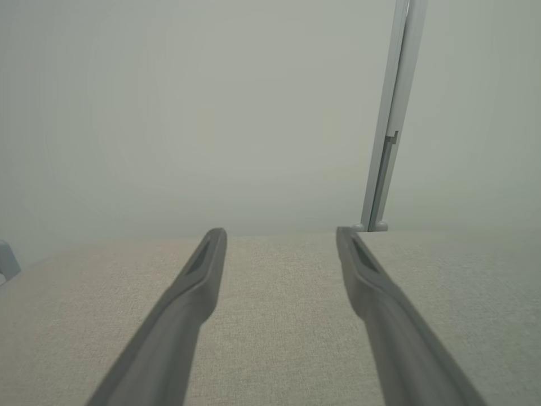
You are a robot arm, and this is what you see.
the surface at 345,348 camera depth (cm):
25.4
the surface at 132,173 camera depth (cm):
68.3
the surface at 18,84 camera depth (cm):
58.7
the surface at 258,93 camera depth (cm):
63.8
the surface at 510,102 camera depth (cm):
68.0
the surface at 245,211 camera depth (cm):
74.8
